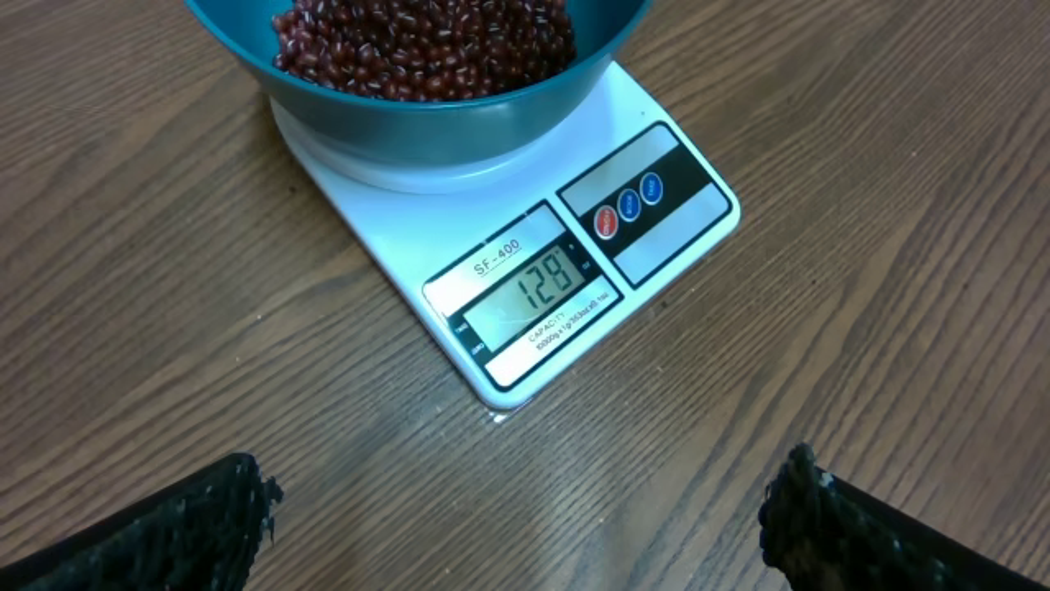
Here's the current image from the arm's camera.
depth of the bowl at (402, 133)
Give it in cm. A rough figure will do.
Roughly 17 cm
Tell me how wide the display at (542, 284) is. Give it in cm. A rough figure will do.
Roughly 2 cm
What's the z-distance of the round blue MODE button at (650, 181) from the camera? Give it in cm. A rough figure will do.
Roughly 25 cm
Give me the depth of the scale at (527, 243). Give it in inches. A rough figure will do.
Roughly 9 in
